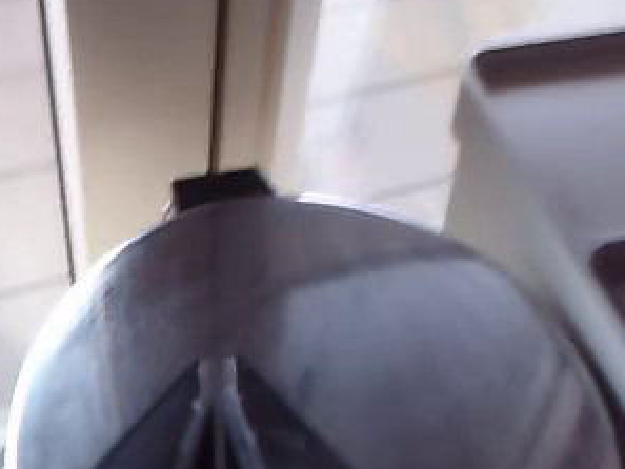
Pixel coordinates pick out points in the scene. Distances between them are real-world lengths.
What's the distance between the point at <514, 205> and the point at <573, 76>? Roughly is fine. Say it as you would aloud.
four inches
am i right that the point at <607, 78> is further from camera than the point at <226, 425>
yes
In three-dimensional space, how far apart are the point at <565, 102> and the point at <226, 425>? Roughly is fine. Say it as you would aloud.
twenty inches
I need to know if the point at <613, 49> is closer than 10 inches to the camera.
no
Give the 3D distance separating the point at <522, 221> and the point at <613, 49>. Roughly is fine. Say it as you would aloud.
six inches
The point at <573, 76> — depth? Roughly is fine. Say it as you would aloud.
twenty-four inches
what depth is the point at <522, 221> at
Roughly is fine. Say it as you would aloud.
twenty-two inches
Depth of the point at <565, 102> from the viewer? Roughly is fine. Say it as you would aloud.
twenty-three inches
